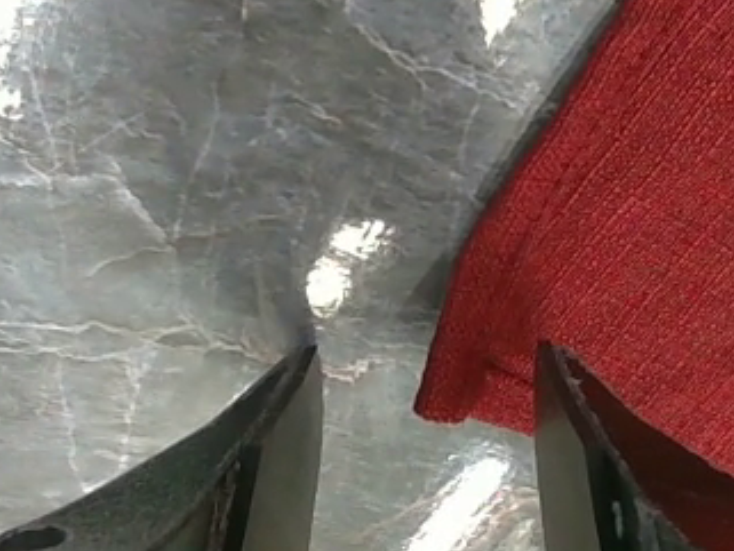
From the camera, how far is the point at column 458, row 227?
14.0 centimetres, roughly.

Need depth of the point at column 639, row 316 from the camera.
It's 15.3 centimetres away.

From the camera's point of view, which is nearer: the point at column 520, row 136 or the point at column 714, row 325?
The point at column 520, row 136, I think.

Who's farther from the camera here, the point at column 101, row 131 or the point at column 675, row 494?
The point at column 101, row 131 is further away.

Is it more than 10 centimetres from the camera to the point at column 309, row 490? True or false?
True.

